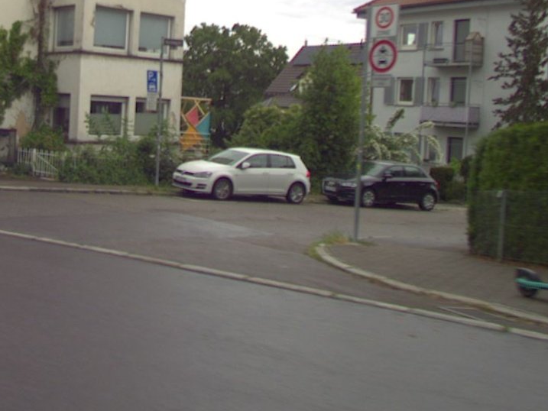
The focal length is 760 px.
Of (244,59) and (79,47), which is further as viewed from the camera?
(244,59)

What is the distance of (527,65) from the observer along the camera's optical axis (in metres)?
36.7

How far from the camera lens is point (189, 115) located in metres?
28.7

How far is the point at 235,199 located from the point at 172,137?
273 centimetres

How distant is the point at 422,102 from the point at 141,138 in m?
21.0

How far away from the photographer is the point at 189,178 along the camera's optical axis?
845 inches

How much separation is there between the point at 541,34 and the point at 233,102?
42410mm

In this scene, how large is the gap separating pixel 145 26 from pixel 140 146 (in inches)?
213

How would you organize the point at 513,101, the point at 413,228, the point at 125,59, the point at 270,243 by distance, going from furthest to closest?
1. the point at 513,101
2. the point at 125,59
3. the point at 413,228
4. the point at 270,243

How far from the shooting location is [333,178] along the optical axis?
25.0 m

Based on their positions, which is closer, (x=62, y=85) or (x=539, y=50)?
(x=62, y=85)

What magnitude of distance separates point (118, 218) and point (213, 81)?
59.1 meters

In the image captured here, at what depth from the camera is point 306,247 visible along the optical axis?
14675mm

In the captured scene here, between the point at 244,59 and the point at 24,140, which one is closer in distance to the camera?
the point at 24,140

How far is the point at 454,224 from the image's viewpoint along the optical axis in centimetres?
2284

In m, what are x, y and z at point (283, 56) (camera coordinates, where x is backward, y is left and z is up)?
(-76.33, -0.87, 14.21)

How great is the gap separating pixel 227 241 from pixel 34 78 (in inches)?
563

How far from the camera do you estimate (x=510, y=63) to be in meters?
38.1

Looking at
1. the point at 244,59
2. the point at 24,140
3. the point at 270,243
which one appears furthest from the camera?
the point at 244,59

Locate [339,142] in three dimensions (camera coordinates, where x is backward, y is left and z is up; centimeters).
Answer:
(-2779, -218, 214)

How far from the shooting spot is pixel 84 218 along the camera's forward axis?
47.5 ft

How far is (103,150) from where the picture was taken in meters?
23.7

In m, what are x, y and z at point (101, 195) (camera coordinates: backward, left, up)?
(-20.38, 4.63, 0.21)
